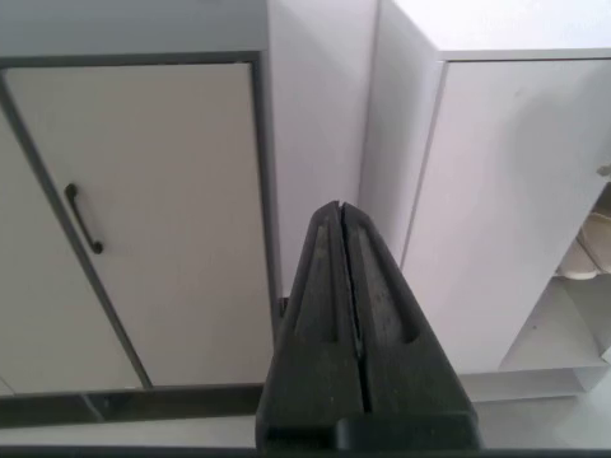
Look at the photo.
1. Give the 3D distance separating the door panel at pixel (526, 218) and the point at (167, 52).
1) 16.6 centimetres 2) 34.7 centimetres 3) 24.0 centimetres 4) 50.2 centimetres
4
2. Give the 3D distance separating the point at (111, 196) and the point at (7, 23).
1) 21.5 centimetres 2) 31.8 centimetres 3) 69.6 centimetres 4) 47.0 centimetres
1
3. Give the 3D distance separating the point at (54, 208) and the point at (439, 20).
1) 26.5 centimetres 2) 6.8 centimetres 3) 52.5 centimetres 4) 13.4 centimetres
3
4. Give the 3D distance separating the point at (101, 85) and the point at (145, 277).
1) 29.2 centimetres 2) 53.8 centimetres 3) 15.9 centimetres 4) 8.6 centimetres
1
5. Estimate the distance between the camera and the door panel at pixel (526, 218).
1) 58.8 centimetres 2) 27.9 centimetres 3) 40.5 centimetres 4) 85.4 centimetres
1
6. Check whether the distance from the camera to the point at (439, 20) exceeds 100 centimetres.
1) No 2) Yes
1
